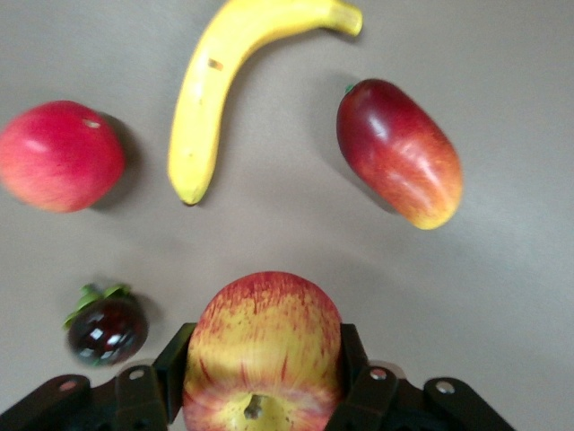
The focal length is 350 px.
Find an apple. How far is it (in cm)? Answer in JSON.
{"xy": [262, 372], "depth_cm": 12.4}
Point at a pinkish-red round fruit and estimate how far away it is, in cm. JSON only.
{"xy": [63, 159], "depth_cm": 22.6}
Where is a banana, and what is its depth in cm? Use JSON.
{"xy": [244, 26], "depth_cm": 23.6}
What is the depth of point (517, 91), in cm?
27.6
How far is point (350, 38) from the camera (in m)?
0.268
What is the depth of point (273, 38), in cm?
25.2
